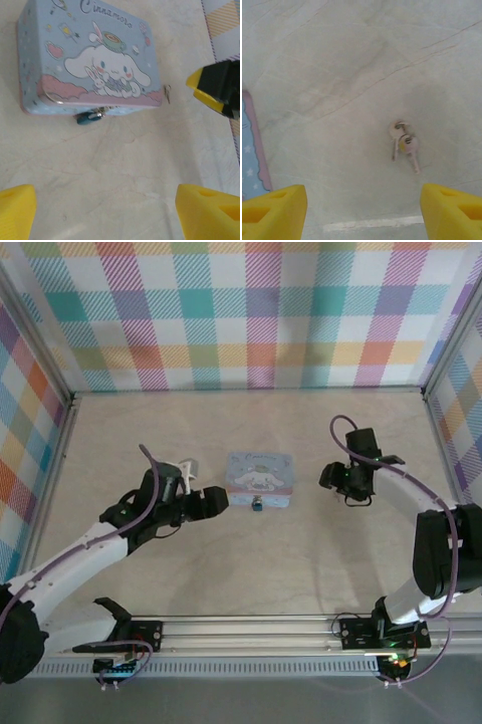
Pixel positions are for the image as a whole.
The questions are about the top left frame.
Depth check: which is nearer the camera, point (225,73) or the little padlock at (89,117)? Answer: the little padlock at (89,117)
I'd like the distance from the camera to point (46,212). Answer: roughly 22 cm
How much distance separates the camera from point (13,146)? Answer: roughly 21 cm
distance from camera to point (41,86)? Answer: roughly 17 cm
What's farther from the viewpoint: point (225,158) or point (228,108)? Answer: point (225,158)
